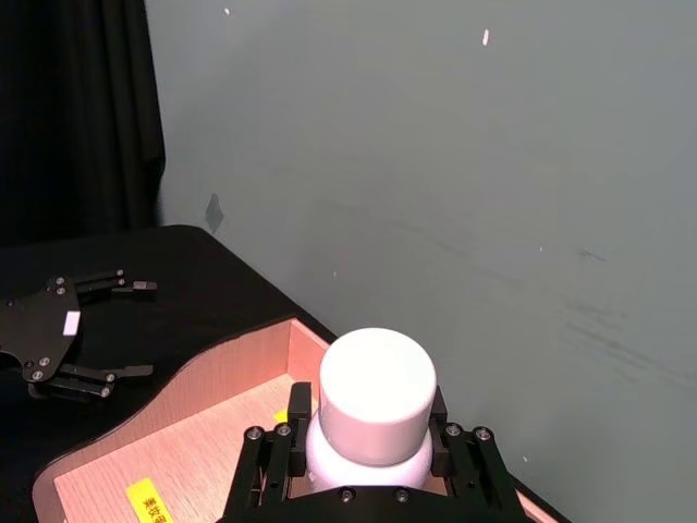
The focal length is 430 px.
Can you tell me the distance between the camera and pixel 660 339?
297 mm

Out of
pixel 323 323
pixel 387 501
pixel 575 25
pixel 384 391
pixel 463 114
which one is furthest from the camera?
pixel 323 323

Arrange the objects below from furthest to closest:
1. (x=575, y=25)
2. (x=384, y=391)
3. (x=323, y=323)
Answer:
1. (x=323, y=323)
2. (x=575, y=25)
3. (x=384, y=391)

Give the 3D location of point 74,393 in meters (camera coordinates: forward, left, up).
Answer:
(0.281, 0.179, -0.087)

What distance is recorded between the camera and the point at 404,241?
1.503ft

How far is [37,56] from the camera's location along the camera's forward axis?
758 millimetres

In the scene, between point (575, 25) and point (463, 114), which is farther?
point (463, 114)

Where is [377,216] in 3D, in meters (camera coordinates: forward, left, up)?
(0.480, -0.035, 0.051)

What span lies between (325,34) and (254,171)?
242 mm

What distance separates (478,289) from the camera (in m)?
0.401

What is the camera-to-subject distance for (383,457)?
121 mm

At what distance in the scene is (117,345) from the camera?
49.3 cm

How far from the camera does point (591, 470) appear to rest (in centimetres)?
35.4

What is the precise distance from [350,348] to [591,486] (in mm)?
341

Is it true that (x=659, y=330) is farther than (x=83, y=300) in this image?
No

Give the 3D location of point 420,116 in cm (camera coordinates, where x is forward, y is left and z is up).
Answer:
(40.9, -7.2, 13.9)

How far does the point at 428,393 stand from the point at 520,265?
0.905 feet

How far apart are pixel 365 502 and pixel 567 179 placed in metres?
0.300

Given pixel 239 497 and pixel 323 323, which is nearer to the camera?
pixel 239 497

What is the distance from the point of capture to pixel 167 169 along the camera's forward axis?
36.04 inches

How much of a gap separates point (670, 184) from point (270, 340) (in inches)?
11.71

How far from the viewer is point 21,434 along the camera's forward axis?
14.70 inches

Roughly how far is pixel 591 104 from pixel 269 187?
44.1cm
